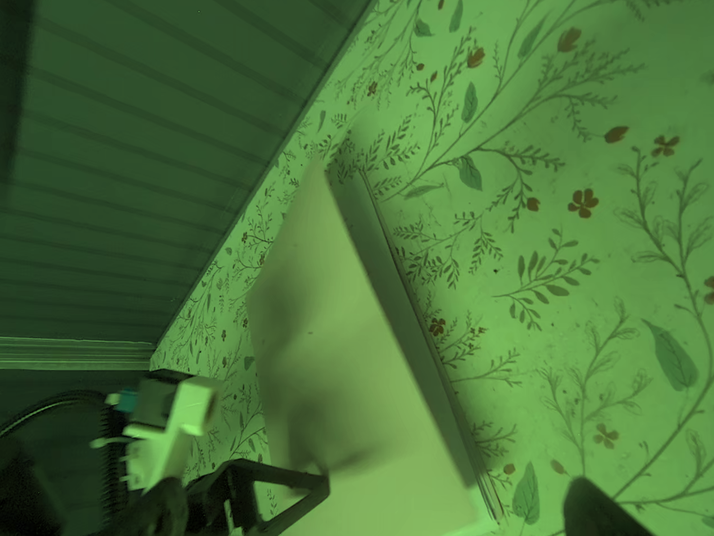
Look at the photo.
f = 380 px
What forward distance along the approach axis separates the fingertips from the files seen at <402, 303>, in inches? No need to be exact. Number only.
9
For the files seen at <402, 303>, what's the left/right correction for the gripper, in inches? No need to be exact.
1 right
